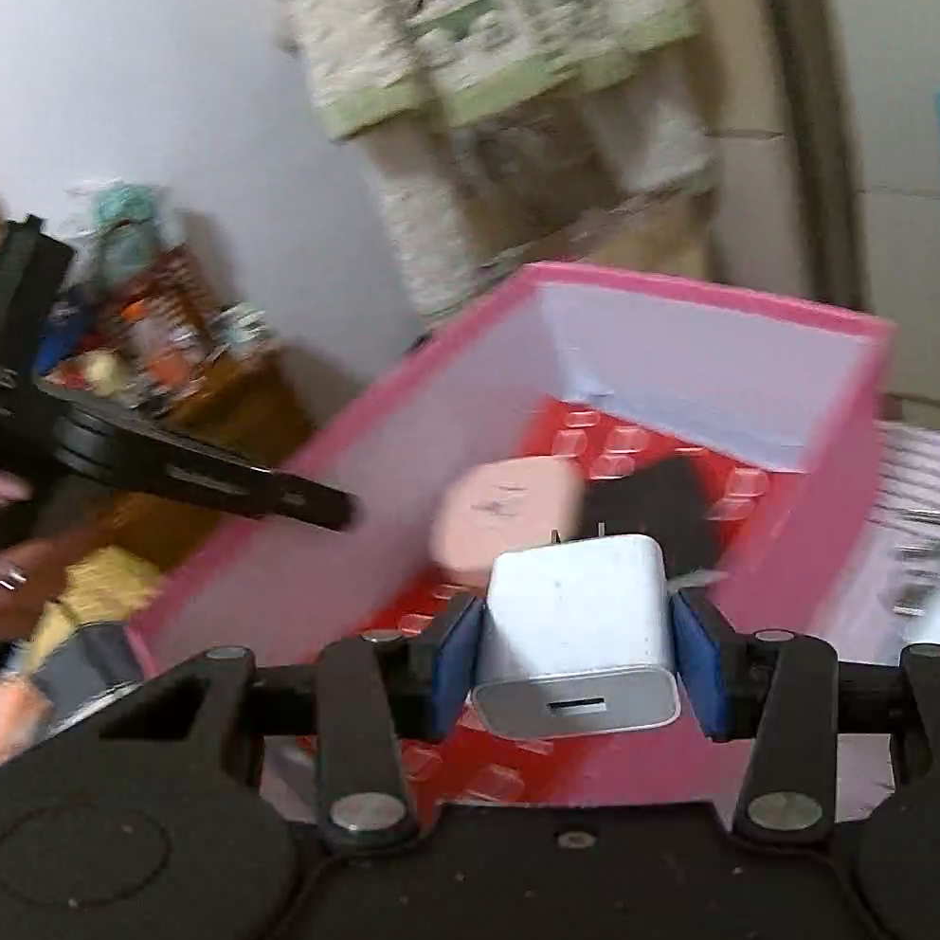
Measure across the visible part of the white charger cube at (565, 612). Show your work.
Actual span ≈ 3.8 cm
Endpoints: (557, 545), (580, 735)
Span in pixels = √((580 − 557)² + (735 − 545)²) = 191 px
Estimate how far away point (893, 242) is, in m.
0.95
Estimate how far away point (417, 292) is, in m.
1.01
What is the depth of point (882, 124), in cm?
83.7
